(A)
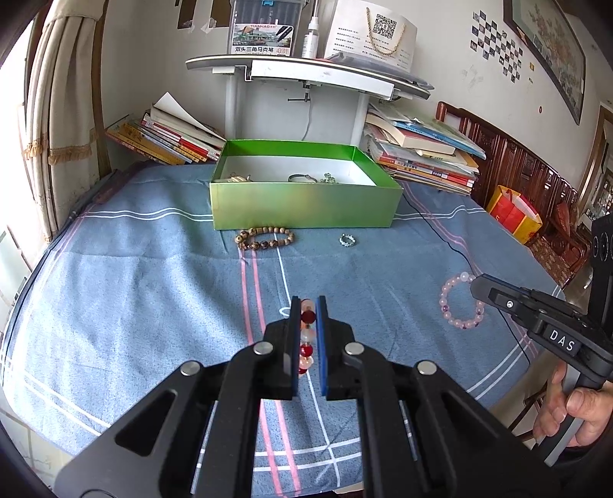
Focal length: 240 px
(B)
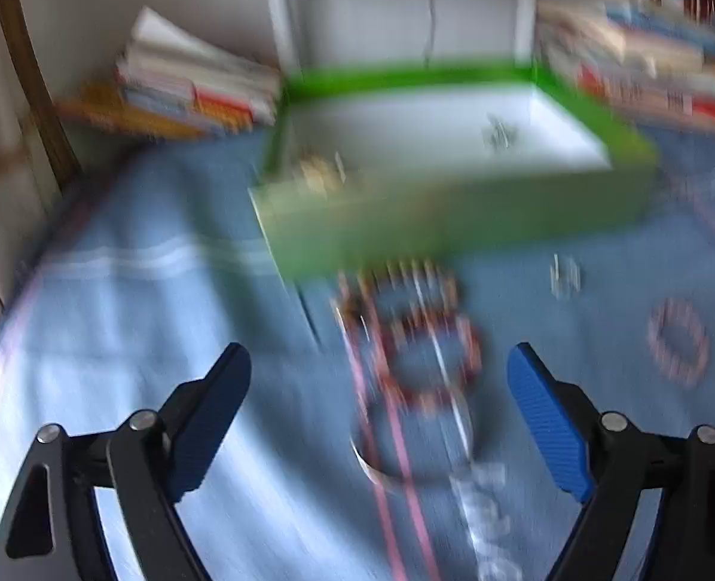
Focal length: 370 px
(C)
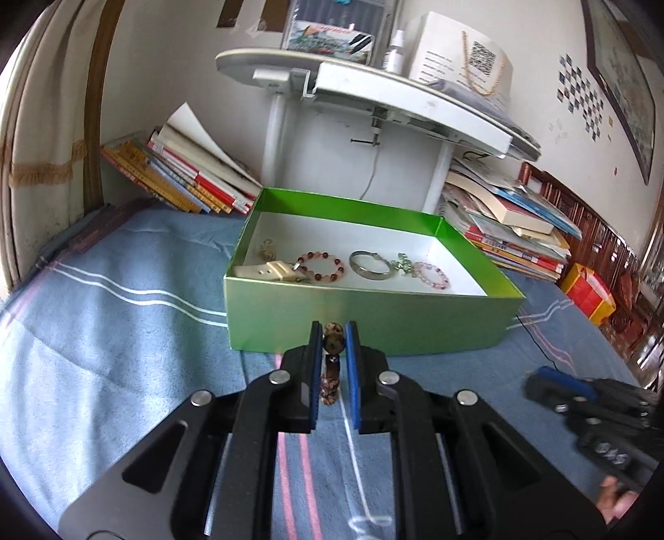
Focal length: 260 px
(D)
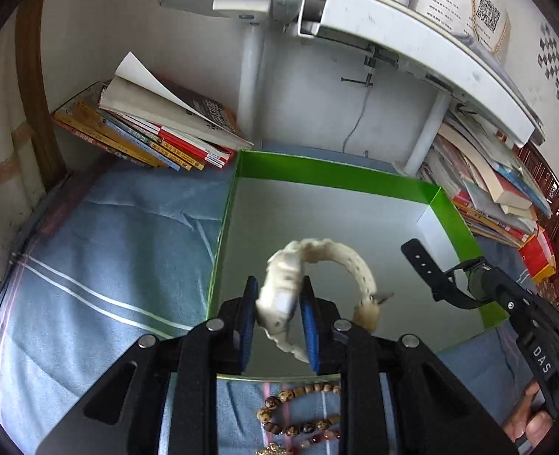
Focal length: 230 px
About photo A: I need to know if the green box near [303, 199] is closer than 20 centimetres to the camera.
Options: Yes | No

No

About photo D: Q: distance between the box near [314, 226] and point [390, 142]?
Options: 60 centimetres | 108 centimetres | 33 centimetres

33 centimetres

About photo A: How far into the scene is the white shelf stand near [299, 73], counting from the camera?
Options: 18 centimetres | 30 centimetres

30 centimetres

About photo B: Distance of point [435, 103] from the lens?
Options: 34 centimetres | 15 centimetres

34 centimetres

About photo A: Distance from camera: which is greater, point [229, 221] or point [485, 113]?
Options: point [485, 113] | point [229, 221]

point [485, 113]

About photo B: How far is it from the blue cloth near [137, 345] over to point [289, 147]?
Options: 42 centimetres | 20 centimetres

20 centimetres

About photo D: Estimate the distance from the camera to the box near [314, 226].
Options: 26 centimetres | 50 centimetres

26 centimetres

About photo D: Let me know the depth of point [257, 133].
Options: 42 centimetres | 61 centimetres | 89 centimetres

42 centimetres

